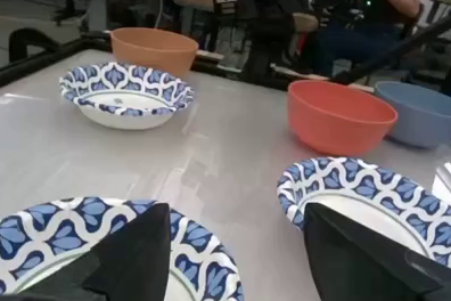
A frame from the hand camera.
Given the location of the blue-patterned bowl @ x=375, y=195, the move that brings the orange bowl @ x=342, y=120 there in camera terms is 27 millimeters to the right, 97 millimeters down and 39 millimeters back.
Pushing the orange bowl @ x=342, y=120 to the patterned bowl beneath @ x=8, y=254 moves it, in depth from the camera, closer
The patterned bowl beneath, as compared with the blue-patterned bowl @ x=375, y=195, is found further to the left in the image.
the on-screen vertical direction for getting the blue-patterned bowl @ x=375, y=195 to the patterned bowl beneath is down
